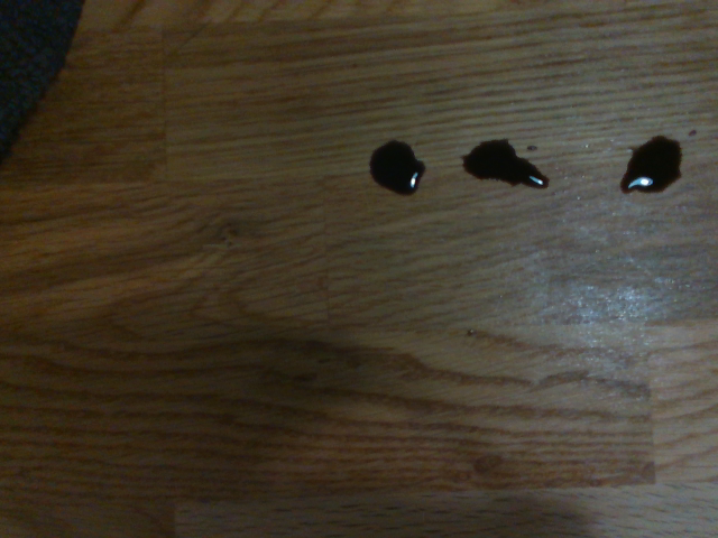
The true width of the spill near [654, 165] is 1.5 centimeters.
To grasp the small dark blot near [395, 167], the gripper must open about 1.7 centimeters.
